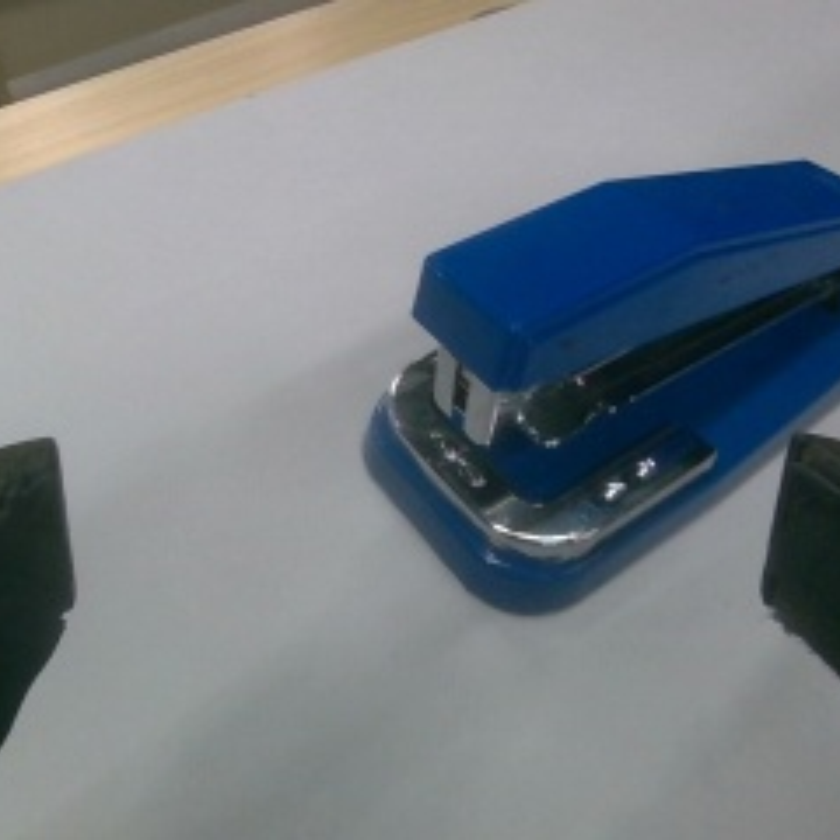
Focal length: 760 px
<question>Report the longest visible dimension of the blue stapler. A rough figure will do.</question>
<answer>approximately 114mm</answer>
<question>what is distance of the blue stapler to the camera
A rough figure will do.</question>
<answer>approximately 125mm</answer>
